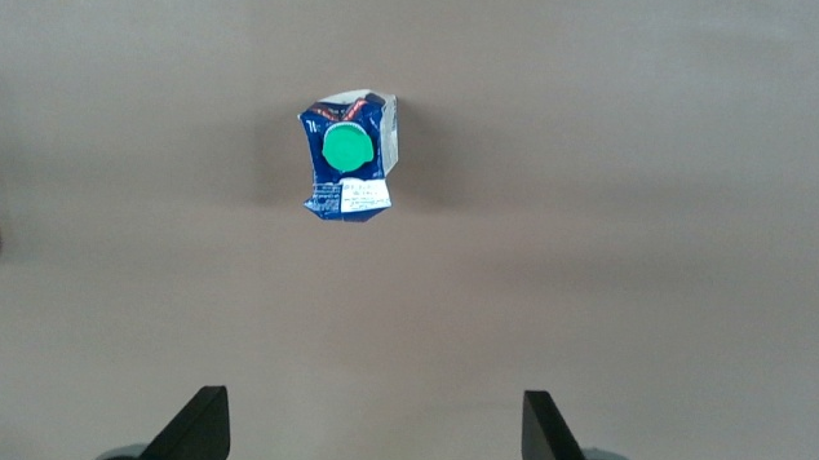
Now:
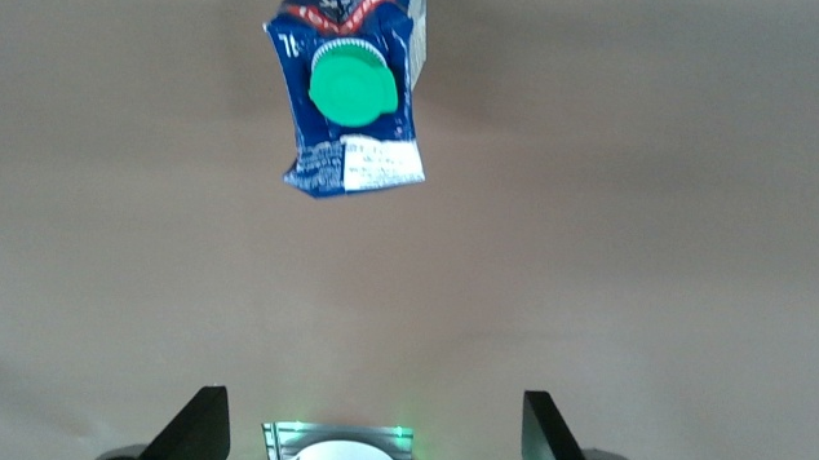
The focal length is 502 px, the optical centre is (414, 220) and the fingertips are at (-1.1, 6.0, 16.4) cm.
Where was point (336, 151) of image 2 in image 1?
[336, 190]
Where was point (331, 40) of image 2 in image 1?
[335, 123]
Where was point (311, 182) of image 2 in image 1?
[321, 207]
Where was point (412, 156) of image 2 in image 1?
[382, 189]
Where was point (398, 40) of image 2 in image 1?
[373, 123]
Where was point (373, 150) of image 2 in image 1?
[359, 187]
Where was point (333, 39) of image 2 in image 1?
[337, 122]
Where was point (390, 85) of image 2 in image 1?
[369, 145]
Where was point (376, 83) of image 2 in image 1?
[361, 144]
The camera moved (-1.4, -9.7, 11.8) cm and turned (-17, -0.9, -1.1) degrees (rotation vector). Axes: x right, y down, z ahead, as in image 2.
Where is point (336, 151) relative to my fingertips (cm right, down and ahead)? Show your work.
Match in image 1: (336, 190)
Lens distortion: small
With the camera's turn undone = (336, 190) rotated by (17, 0.9, 1.1) degrees = (341, 32)
Parallax in y = 32 - 151 = -119 px
Pixels from centre = 32 - 220 = -188 px
Depth = (focal length × move down - pixels from centre × move ahead) / parallax = (502 × (-9.7) - (-188) × 11.8) / (-119) = (-4869.4 - (-2218.4)) / (-119) = -2651 / (-119) = 22.3 cm
Right of the camera = (x - centre x) × depth / focal length = (336 - 414) × 22.3 / 502 = -3.5 cm
Down from the camera = (y - centre y) × depth / focal length = (151 - 220) × 22.3 / 502 = -3.1 cm
Offset = (right, down, depth) - fingertips = (-3.5, -3.1, 22.3) - (-1.1, 6.0, 16.4) = (-2.4, -9.1, 5.9) cm
Between the fingers? no
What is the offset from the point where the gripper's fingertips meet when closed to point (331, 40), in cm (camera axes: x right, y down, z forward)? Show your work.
Match in image 1: (335, 123)
Lens distortion: small
With the camera's turn undone = (335, 123) rotated by (17, 0.9, 1.1) degrees = (338, -47)
Parallax in y = -47 - 40 = -87 px
Pixels from centre = -47 - 220 = -267 px
Depth = (focal length × move down - pixels from centre × move ahead) / parallax = (502 × (-9.7) - (-267) × 11.8) / (-87) = (-4869.4 - (-3150.6)) / (-87) = -1718.8 / (-87) = 19.8 cm
Right of the camera = (x - centre x) × depth / focal length = (331 - 414) × 19.8 / 502 = -3.3 cm
Down from the camera = (y - centre y) × depth / focal length = (40 - 220) × 19.8 / 502 = -7.1 cm
Offset = (right, down, depth) - fingertips = (-3.3, -7.1, 19.8) - (-1.1, 6.0, 16.4) = (-2.2, -13.1, 3.4) cm
Between the fingers? no
